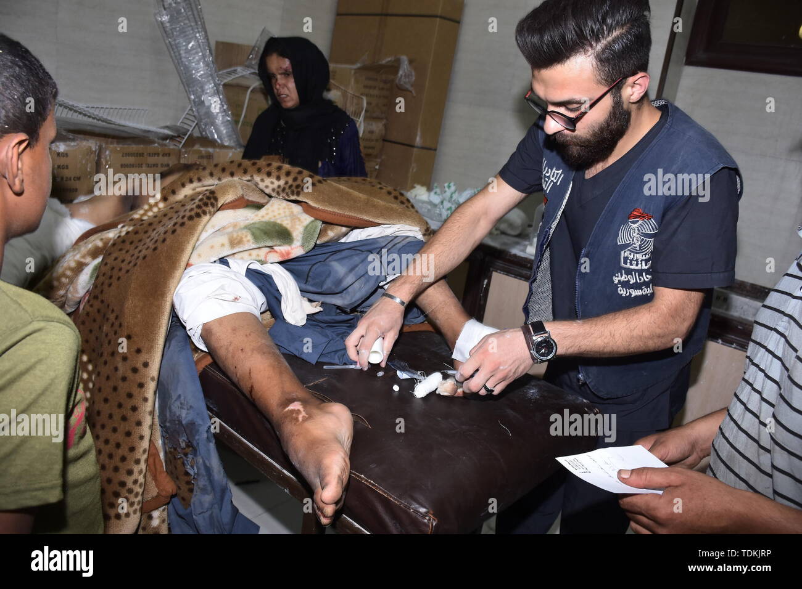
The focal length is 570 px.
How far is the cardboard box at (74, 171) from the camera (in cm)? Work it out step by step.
Edges: (69, 133), (69, 203)
True span ≈ 28.4 cm
Span in pixels = 203 - 133 = 70 px
Depth = focal length * true span / span in pixels = 570 * 28.4 / 70 = 231.3 cm
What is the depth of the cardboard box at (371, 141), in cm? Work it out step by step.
Edges: (373, 119), (371, 157)
True span ≈ 23.6 cm
Span in pixels = sqrt((373 - 371)^2 + (157 - 119)^2) = 38 px
Depth = focal length * true span / span in pixels = 570 * 23.6 / 38 = 354.0 cm
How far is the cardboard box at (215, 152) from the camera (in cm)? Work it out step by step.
Edges: (180, 149), (242, 153)
True span ≈ 31.5 cm
Span in pixels = sqrt((242 - 180)^2 + (153 - 149)^2) = 62 px
Depth = focal length * true span / span in pixels = 570 * 31.5 / 62 = 289.6 cm
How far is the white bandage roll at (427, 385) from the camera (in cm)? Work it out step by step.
Edges: (413, 394), (442, 376)
True span ≈ 8.6 cm
Span in pixels = sqrt((442 - 413)^2 + (394 - 376)^2) = 34 px
Depth = focal length * true span / span in pixels = 570 * 8.6 / 34 = 144.2 cm
